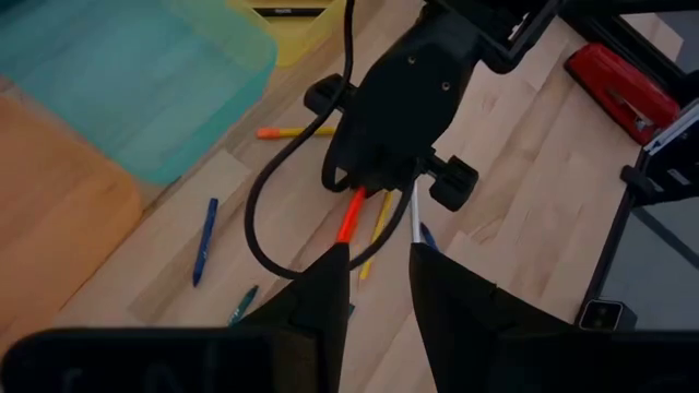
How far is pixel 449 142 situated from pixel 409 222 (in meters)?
0.126

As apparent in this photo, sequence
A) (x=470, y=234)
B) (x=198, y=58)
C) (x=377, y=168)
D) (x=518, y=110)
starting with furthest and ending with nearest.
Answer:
(x=518, y=110)
(x=470, y=234)
(x=198, y=58)
(x=377, y=168)

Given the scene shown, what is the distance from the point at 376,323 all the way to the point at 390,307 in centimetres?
2.4

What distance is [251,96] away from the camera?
38.7cm

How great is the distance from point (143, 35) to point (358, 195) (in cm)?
29.7

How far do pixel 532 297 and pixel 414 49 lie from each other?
37.5cm

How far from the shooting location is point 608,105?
21.82 inches

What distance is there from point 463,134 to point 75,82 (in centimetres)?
44.8

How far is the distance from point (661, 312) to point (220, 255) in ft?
6.639

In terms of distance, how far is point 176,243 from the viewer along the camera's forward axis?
13.64 inches

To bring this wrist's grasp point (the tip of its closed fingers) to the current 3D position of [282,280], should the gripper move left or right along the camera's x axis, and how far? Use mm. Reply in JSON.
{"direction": "left", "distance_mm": 82}

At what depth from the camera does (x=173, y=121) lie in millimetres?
373

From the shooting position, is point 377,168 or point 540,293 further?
point 540,293

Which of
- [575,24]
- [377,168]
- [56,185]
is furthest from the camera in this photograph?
[575,24]

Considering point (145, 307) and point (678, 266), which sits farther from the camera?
point (678, 266)

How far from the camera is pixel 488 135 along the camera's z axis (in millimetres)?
485

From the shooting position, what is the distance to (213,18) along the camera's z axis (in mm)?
387

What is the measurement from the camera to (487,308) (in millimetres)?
65

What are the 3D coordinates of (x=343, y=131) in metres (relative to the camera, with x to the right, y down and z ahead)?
(-0.006, -0.047, 0.244)

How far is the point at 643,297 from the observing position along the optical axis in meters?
1.583

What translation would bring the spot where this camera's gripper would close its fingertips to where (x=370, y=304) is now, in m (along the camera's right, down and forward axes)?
(0.010, 0.094, 0.275)

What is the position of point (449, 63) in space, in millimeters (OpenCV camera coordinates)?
(53, -74, 192)

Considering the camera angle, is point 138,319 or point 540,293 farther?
point 540,293

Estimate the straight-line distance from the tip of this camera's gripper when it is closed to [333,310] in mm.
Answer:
41

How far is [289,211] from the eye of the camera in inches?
15.14

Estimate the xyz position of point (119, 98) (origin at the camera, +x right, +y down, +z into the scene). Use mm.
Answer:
(-241, -105, 364)

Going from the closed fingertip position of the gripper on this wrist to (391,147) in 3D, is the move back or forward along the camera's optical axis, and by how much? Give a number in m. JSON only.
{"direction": "forward", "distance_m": 0.124}
